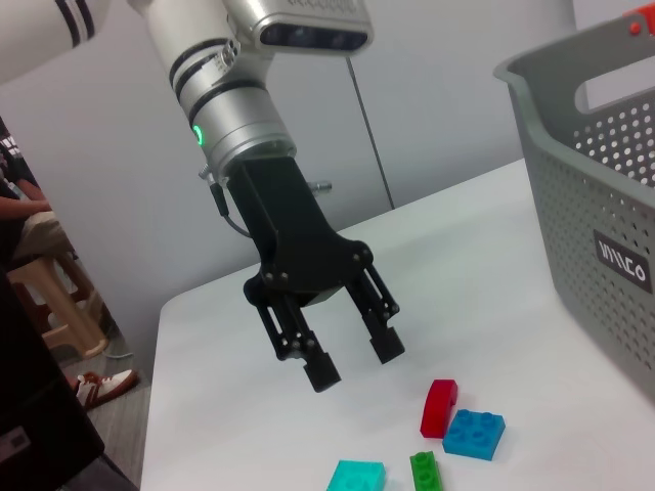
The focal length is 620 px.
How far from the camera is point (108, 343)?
6.863 ft

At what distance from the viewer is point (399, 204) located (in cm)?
83.7

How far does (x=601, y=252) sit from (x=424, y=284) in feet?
0.783

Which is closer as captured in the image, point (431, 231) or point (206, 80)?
point (206, 80)

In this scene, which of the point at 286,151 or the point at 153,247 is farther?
the point at 153,247

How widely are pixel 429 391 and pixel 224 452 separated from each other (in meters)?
0.166

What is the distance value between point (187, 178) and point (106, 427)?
116.8cm

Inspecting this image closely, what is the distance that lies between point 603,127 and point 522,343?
187 mm

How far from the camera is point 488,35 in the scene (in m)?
0.779

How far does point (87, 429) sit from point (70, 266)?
1584mm

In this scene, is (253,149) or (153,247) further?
(153,247)

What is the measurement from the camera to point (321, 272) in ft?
1.247

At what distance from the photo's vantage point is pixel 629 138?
20.15 inches

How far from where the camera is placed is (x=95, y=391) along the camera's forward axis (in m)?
1.812

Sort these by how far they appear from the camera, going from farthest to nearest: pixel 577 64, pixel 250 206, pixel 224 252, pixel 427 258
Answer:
pixel 224 252 > pixel 427 258 > pixel 577 64 > pixel 250 206

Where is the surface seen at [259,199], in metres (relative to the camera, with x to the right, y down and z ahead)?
(-0.047, -0.030, 0.384)

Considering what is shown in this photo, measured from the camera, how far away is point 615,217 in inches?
13.45

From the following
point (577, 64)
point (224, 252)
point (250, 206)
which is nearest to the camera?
point (250, 206)

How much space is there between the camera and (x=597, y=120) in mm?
503

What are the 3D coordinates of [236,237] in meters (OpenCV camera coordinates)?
(-0.124, -0.013, 0.788)

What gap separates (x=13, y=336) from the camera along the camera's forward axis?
0.633m

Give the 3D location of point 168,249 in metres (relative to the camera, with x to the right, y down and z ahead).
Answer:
(-0.206, 0.002, 0.772)

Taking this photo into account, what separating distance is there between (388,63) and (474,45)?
0.111m
